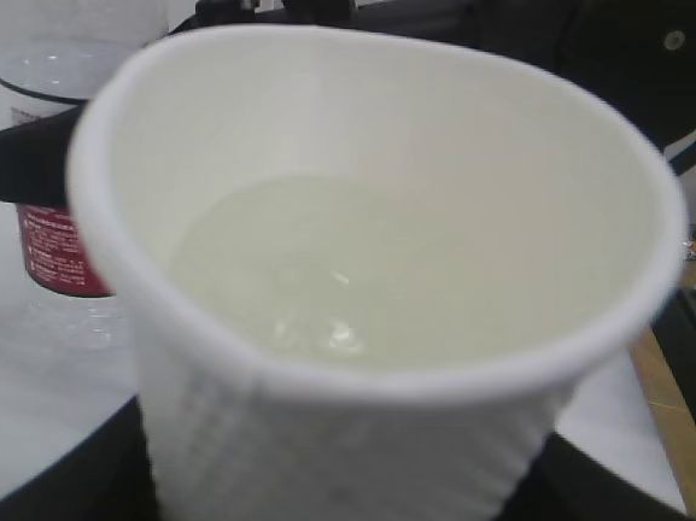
| Up/down to aim the jaws at the bottle (camera frame) | up |
| lateral correction for the bottle | left |
| the bottle offset from the jaw tips along pointing direction | 10 cm |
